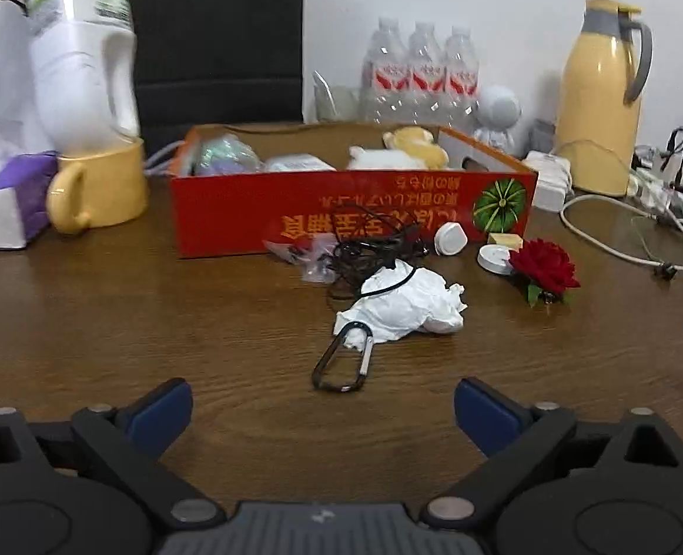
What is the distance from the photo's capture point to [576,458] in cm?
8.3

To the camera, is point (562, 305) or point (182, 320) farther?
point (562, 305)

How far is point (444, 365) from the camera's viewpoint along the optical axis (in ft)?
0.824

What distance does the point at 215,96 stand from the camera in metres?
0.554

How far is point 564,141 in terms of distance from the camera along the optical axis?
0.606 metres

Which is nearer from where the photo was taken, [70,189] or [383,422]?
[383,422]

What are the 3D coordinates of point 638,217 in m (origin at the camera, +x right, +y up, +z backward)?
(0.424, 0.084, -0.519)

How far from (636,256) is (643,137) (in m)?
0.622

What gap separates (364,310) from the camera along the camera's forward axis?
27.2 cm

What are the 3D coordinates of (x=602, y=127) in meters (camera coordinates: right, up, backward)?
(0.393, 0.222, -0.549)

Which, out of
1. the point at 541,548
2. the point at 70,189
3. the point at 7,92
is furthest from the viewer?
the point at 7,92

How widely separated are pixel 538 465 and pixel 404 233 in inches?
12.19

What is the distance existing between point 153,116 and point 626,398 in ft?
2.052

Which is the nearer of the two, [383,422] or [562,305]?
[383,422]

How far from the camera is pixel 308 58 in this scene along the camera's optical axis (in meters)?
0.650

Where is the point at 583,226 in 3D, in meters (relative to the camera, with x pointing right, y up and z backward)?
(0.290, 0.061, -0.467)

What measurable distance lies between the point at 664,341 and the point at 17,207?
0.575 m

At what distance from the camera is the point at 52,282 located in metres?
0.305

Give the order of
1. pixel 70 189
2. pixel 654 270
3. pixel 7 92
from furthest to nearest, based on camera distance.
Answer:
pixel 7 92
pixel 654 270
pixel 70 189

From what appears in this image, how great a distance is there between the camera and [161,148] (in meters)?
0.572

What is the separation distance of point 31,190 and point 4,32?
1.515 feet

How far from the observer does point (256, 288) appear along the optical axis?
0.315 metres

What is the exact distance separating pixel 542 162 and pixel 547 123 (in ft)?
0.757
